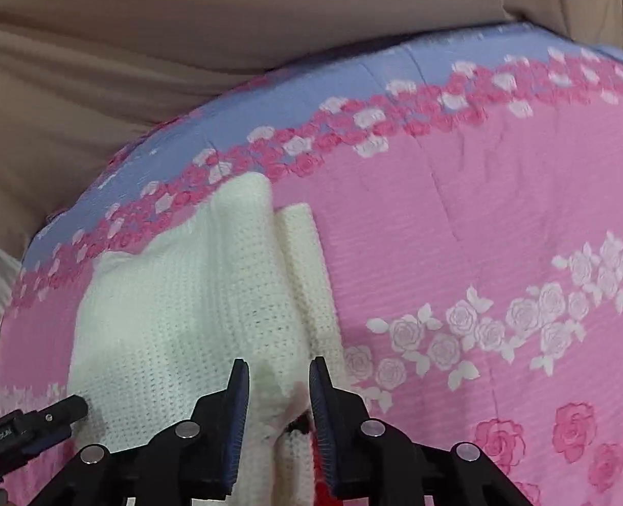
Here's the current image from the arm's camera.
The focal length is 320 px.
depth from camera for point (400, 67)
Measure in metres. 0.366 metres
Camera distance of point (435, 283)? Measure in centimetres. 20.8 centimetres
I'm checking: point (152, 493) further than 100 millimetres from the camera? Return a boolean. False
